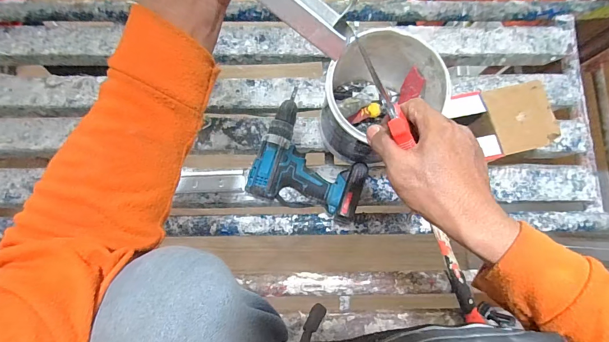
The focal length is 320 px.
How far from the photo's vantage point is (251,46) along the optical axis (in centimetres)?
68.9

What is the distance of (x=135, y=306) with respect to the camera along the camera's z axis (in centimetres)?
19.3

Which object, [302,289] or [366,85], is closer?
[302,289]

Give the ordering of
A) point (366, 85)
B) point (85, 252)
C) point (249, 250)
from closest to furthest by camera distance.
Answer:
point (85, 252) → point (366, 85) → point (249, 250)

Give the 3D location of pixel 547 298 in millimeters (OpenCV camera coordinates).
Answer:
(173, 91, 231)

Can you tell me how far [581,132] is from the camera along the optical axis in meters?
0.673

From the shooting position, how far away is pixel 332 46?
0.243 m

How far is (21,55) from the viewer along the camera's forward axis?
686 millimetres

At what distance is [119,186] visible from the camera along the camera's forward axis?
24.8 cm

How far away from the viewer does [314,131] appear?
66.1cm

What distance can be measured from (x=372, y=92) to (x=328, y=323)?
0.442 metres

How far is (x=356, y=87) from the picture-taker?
2.146ft

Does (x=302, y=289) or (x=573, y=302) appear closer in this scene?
(x=573, y=302)

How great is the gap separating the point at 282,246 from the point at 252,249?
216 mm

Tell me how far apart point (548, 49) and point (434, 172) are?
26.59 inches

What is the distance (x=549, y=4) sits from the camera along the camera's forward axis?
72.4cm

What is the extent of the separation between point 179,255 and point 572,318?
279mm

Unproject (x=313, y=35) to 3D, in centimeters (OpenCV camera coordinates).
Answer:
(0.7, -10.2, 24.2)

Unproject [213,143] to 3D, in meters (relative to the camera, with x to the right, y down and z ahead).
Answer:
(-0.184, -0.055, 0.654)

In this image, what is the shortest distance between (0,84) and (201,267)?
756 millimetres

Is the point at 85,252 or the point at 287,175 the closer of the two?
the point at 85,252

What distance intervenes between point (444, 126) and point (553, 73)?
0.625 m

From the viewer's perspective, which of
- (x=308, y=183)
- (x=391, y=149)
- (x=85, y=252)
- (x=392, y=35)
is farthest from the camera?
(x=308, y=183)
